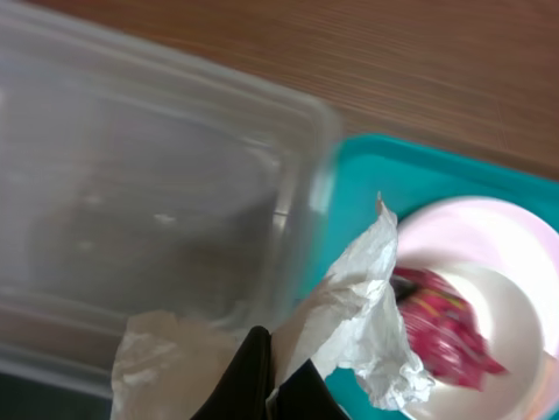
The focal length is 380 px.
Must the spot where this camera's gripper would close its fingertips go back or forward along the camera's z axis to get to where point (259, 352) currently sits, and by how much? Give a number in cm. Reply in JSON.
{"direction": "back", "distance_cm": 1.8}

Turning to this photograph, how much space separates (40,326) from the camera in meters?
0.289

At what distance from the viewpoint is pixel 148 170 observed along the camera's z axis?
29.8 centimetres

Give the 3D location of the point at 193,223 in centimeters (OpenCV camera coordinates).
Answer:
(-6.8, 1.1, 29.9)

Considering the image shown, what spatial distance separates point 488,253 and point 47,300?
1.174 ft

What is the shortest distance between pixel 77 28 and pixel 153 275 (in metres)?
0.207

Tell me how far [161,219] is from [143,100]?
0.316ft

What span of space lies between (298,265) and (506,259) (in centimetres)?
17.4

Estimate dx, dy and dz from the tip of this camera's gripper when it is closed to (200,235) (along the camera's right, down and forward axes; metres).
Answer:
(-0.060, -0.014, 0.204)

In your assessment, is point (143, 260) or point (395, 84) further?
point (395, 84)

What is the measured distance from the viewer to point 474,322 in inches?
10.75

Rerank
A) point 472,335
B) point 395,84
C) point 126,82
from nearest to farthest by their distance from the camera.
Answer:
point 472,335
point 126,82
point 395,84

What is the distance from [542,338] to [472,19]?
266 mm

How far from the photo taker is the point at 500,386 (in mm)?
280

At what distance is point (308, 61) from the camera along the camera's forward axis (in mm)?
319

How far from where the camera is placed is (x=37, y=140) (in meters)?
0.292

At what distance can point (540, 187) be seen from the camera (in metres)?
0.312

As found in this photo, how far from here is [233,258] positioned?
301 mm

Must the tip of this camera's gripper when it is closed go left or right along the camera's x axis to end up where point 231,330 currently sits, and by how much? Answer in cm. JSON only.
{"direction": "left", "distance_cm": 3.6}

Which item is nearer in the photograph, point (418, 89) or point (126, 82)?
point (126, 82)

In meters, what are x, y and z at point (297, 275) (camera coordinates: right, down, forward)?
(0.014, 0.053, 0.304)

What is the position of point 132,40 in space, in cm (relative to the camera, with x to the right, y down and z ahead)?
(-12.0, -13.7, 30.4)

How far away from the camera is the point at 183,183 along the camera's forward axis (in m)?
0.300

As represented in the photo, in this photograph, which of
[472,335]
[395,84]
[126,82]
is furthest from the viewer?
[395,84]

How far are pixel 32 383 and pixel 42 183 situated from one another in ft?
0.510

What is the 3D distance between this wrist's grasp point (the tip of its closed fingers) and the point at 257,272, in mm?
207

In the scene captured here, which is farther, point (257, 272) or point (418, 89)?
point (418, 89)
